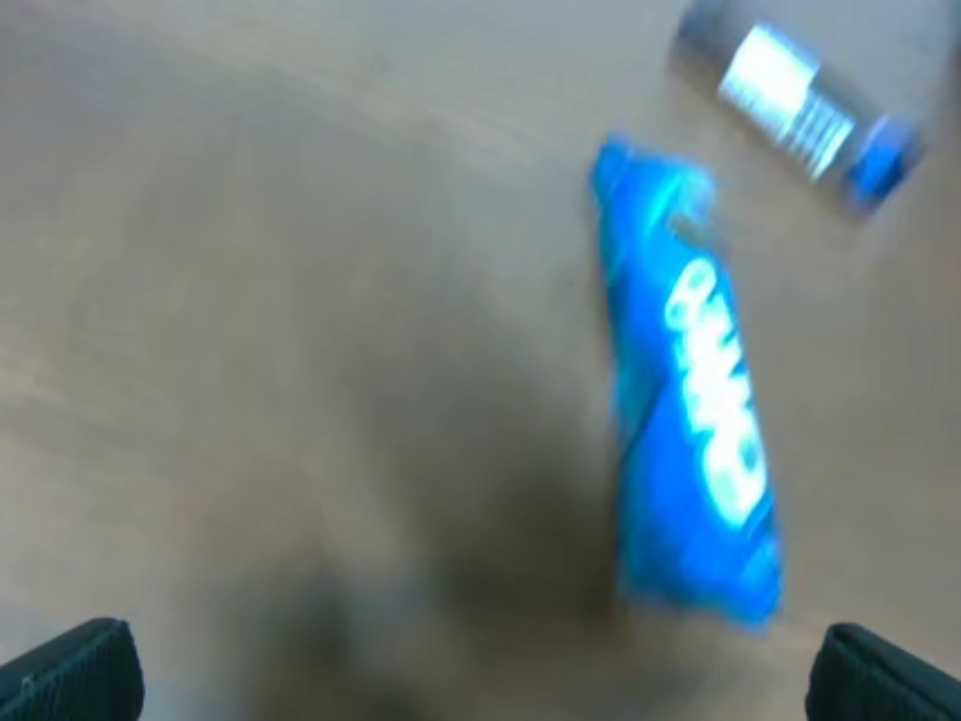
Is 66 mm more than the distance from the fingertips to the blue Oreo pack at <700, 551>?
nope

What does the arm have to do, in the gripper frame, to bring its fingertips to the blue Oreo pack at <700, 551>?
67 mm right, 59 mm down and 100 mm forward

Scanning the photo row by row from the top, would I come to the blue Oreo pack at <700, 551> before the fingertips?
yep

